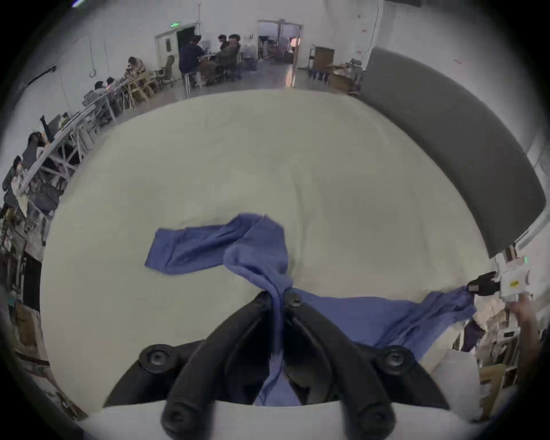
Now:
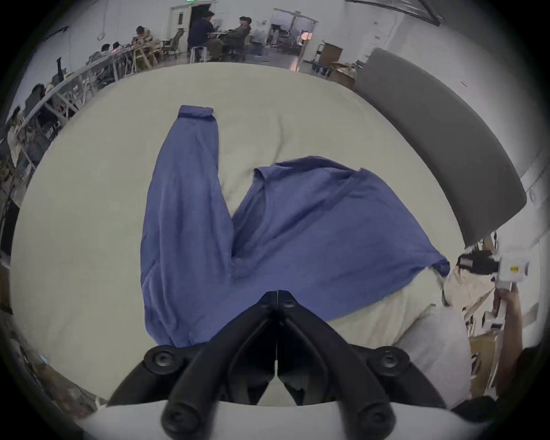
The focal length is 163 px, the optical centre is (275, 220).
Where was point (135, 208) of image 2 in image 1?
[173, 335]
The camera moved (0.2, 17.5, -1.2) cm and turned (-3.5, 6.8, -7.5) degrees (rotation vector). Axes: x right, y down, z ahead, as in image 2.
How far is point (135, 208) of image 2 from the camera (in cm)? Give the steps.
In image 1: (173, 335)
Lens distortion: too large to triangulate
Depth: about 19.4 cm
